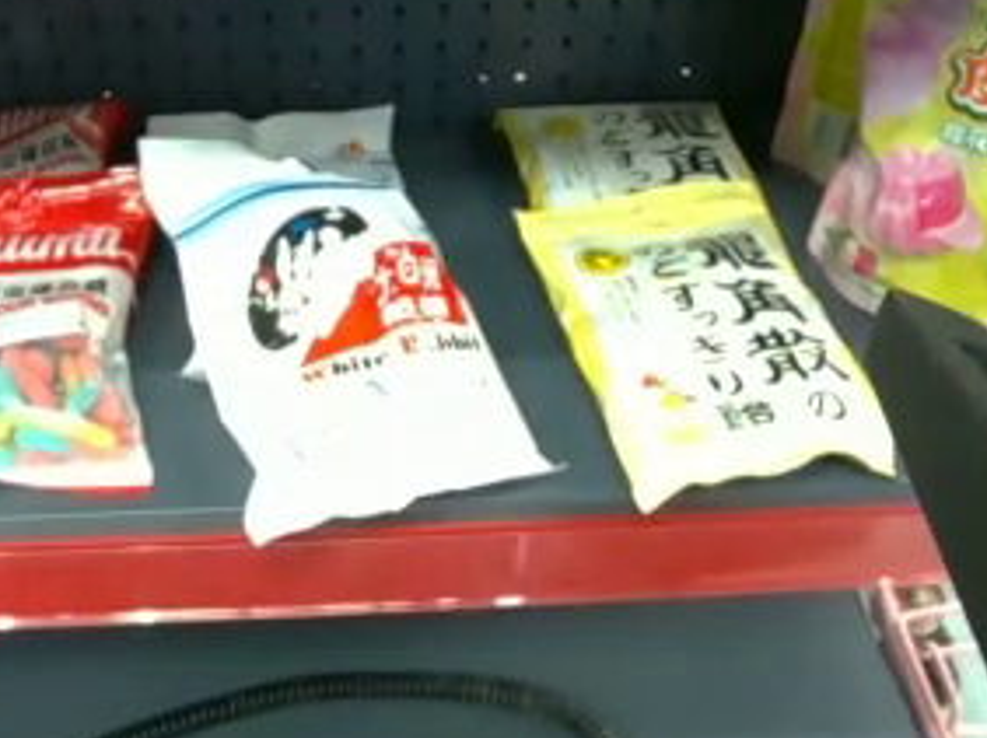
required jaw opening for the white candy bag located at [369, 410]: 11.0 centimeters.
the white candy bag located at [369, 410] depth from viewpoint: 45.7 centimeters.
